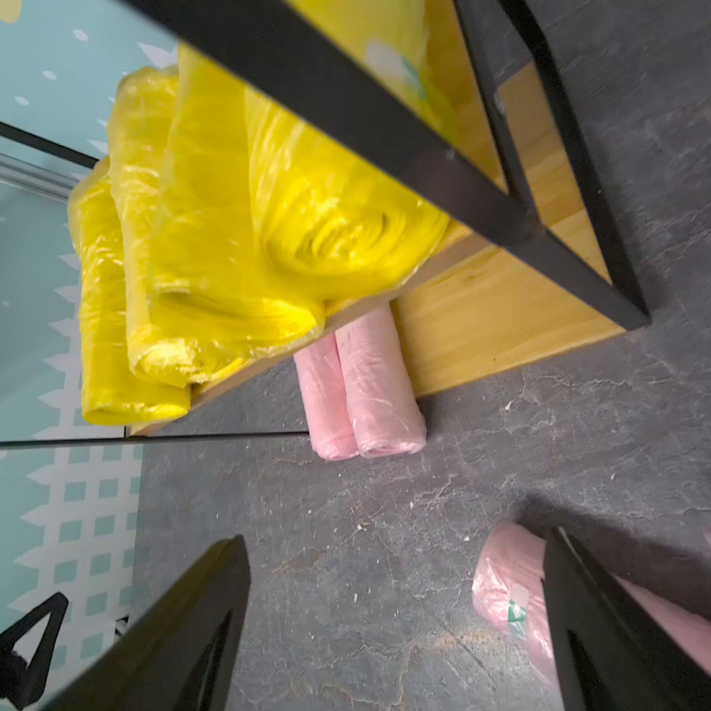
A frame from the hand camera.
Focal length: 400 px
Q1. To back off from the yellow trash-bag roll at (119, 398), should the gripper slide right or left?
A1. right

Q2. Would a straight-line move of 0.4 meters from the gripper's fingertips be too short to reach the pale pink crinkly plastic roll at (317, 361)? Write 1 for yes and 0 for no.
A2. 0

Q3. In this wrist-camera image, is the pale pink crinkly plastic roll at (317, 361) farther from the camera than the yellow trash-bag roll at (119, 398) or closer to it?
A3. farther

